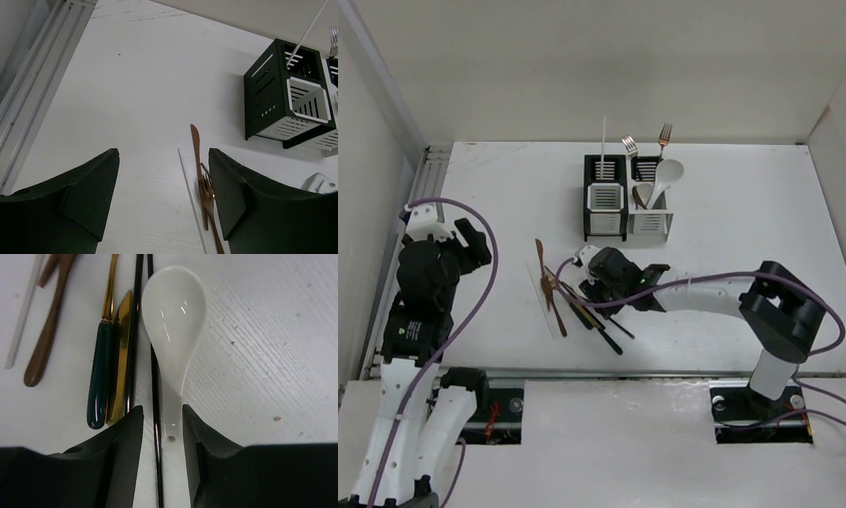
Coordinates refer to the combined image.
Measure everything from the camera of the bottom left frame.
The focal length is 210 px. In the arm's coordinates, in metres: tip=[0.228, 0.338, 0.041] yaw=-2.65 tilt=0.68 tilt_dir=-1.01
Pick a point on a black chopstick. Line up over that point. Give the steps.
Black chopstick: at (155, 413)
Where the gripper would land: (164, 402)
Offset right in the image ~ -0.007 m
Offset up in the image ~ -0.009 m
Image right, in the arm's axes = (cos(yaw), sin(yaw)) = (cos(-2.65), sin(-2.65)) = (-0.882, -0.472)
Image up, in the arm's axes = (-sin(yaw), cos(yaw)) = (0.472, -0.882)
Move = offset right * image right + offset up * image up = -0.007 * (-0.882, -0.472) + (-0.009) * (0.472, -0.882) = (0.002, 0.011) m
Target = tip + move = (0.228, 0.338) + (0.002, 0.011) = (0.230, 0.349) m
Distance to move = sqrt(0.002**2 + 0.011**2) = 0.011 m
Lined up to begin with (within 0.02 m)? 0.011 < 0.02, so yes
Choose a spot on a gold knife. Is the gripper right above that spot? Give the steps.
Gold knife: at (120, 360)
Where the gripper would land: (164, 402)
Offset right in the image ~ -0.033 m
Offset up in the image ~ 0.034 m
Image right, in the arm's axes = (cos(yaw), sin(yaw)) = (cos(-2.65), sin(-2.65)) = (-0.882, -0.472)
Image up, in the arm's axes = (-sin(yaw), cos(yaw)) = (0.472, -0.882)
Move = offset right * image right + offset up * image up = -0.033 * (-0.882, -0.472) + 0.034 * (0.472, -0.882) = (0.045, -0.014) m
Target = tip + move = (0.228, 0.338) + (0.045, -0.014) = (0.273, 0.324) m
Distance to move = sqrt(0.045**2 + (-0.014)**2) = 0.047 m
Lined up (within 0.02 m)? 0.047 >= 0.02, so no
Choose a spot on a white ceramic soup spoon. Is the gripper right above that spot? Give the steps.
White ceramic soup spoon: at (171, 317)
Where the gripper would land: (164, 402)
Offset right in the image ~ 0.006 m
Offset up in the image ~ 0.065 m
Image right, in the arm's axes = (cos(yaw), sin(yaw)) = (cos(-2.65), sin(-2.65)) = (-0.882, -0.472)
Image up, in the arm's axes = (-sin(yaw), cos(yaw)) = (0.472, -0.882)
Move = offset right * image right + offset up * image up = 0.006 * (-0.882, -0.472) + 0.065 * (0.472, -0.882) = (0.025, -0.060) m
Target = tip + move = (0.228, 0.338) + (0.025, -0.060) = (0.253, 0.278) m
Distance to move = sqrt(0.025**2 + (-0.060)**2) = 0.065 m
Lined up (within 0.02 m)? 0.065 >= 0.02, so no
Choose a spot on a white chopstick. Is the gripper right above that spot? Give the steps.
White chopstick: at (23, 312)
Where the gripper would land: (164, 402)
Offset right in the image ~ -0.105 m
Offset up in the image ~ 0.071 m
Image right, in the arm's axes = (cos(yaw), sin(yaw)) = (cos(-2.65), sin(-2.65)) = (-0.882, -0.472)
Image up, in the arm's axes = (-sin(yaw), cos(yaw)) = (0.472, -0.882)
Move = offset right * image right + offset up * image up = -0.105 * (-0.882, -0.472) + 0.071 * (0.472, -0.882) = (0.126, -0.013) m
Target = tip + move = (0.228, 0.338) + (0.126, -0.013) = (0.354, 0.325) m
Distance to move = sqrt(0.126**2 + (-0.013)**2) = 0.127 m
Lined up (within 0.02 m)? 0.127 >= 0.02, so no
